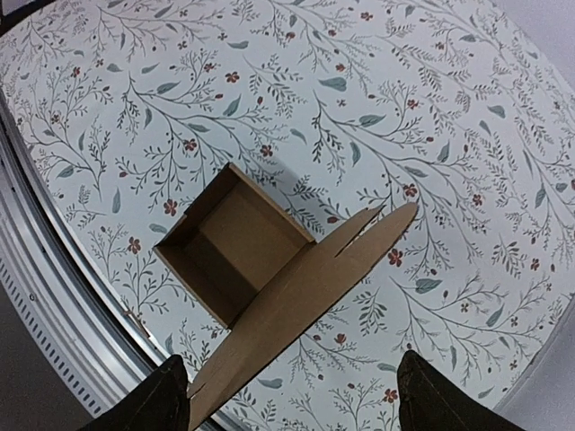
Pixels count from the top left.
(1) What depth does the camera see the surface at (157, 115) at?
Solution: approx. 33.5cm
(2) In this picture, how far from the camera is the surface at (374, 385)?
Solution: approx. 29.8cm
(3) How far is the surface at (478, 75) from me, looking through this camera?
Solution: approx. 33.5cm
